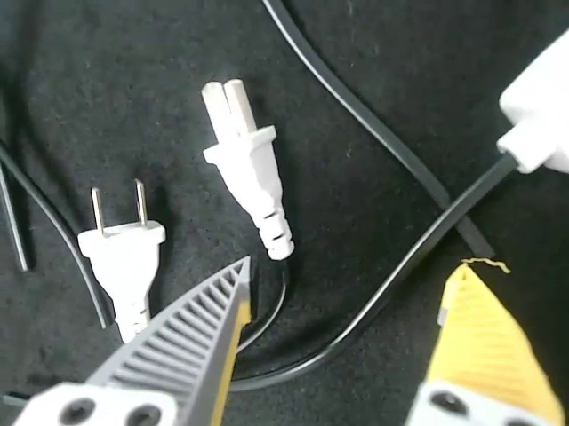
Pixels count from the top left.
Operator: Is the point at (352,208) less than 12in away from where the picture was taken? Answer yes or no.
Robot: yes
Operator: Is the point at (94,42) less than 11in away from where the picture was taken? Answer yes or no.
Robot: yes
Operator: Is the point at (384,247) less than 9.3in away from where the picture was taken? Answer yes or no.
Robot: yes
Operator: Is the point at (306,386) less than 3.5in away from where the picture was taken? Answer yes or no.
Robot: no
Operator: Is the point at (34,302) less than 12in away from where the picture was taken? Answer yes or no.
Robot: yes
Operator: Is the point at (175,263) less than 10in away from where the picture was taken? Answer yes or no.
Robot: yes
